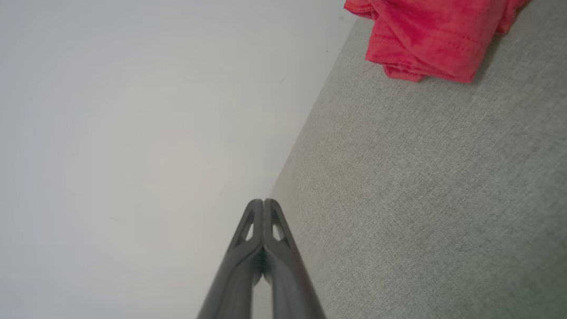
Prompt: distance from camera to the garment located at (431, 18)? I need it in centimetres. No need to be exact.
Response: Approx. 16 centimeters.

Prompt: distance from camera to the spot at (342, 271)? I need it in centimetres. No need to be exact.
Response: Approx. 22 centimeters.

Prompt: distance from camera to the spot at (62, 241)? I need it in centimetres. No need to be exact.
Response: Approx. 58 centimeters.

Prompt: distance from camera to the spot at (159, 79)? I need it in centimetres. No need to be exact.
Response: Approx. 50 centimeters.

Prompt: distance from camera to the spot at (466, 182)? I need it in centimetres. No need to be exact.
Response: Approx. 15 centimeters.

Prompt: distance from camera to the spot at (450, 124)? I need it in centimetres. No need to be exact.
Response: Approx. 17 centimeters.

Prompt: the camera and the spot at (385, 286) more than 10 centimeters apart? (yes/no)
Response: Yes.

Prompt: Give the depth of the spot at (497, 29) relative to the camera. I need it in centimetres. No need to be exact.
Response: Approx. 16 centimeters.

